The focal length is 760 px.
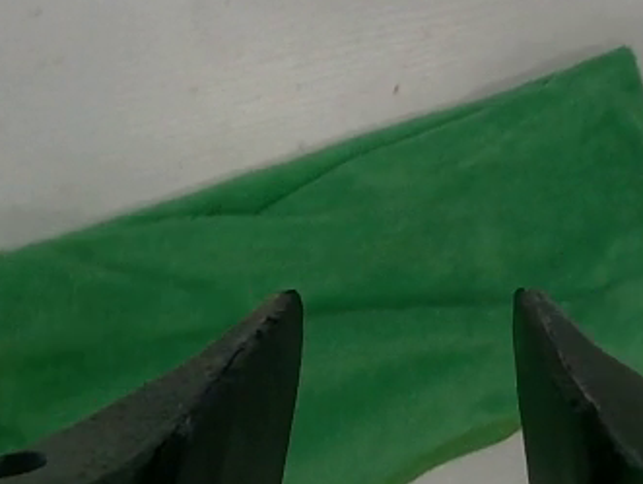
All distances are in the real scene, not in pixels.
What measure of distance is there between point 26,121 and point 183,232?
6.5 cm

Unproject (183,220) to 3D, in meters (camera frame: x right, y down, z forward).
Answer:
(-0.046, -0.008, 0.272)

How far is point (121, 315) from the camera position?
0.267m

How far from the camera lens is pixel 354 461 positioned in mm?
281

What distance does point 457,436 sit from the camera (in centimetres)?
29.0

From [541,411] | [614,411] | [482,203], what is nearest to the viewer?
[614,411]

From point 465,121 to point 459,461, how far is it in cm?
13.6

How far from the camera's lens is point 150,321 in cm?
26.9

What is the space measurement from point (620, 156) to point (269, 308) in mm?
213

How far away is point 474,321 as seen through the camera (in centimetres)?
28.7

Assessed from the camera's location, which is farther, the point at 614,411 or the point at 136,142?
the point at 136,142

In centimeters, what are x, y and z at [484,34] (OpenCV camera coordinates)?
(6.8, -8.7, 30.5)

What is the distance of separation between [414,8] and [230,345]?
0.217m

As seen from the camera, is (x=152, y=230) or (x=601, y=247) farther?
(x=601, y=247)

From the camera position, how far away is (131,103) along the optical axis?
280 mm

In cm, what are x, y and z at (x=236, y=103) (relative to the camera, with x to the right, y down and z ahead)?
(-3.1, -5.1, 28.7)

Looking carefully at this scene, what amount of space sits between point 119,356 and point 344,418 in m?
0.080

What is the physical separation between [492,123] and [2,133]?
17.5 cm

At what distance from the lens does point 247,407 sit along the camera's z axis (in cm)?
10.8

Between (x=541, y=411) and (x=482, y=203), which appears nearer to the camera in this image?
(x=541, y=411)

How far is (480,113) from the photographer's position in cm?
29.3

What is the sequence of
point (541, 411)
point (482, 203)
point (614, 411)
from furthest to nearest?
point (482, 203), point (541, 411), point (614, 411)

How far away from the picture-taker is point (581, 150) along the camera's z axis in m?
0.297
